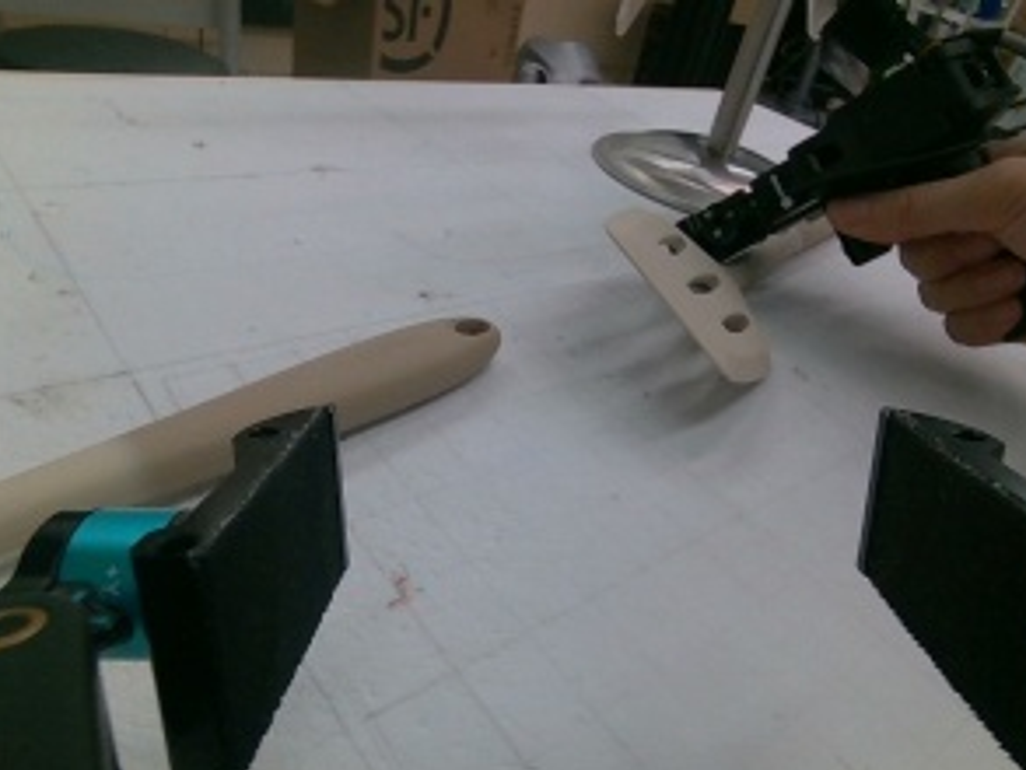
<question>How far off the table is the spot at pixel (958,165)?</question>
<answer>Its height is 8.4 cm.</answer>
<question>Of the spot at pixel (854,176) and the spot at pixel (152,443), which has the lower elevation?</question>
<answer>It's the spot at pixel (152,443).</answer>
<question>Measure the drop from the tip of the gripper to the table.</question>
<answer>The tips are 6.8 cm up.</answer>
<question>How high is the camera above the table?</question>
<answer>It's 13.6 cm up.</answer>
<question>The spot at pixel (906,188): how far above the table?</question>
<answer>It's 7.1 cm up.</answer>
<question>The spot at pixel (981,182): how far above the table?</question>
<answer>Its height is 8.3 cm.</answer>
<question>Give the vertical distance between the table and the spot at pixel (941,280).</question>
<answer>Its height is 4.1 cm.</answer>
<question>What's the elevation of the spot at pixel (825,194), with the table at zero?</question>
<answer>Its height is 6.0 cm.</answer>
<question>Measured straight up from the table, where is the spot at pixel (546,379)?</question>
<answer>Its height is 0.0 cm.</answer>
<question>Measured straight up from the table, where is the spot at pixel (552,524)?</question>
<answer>Its height is 0.0 cm.</answer>
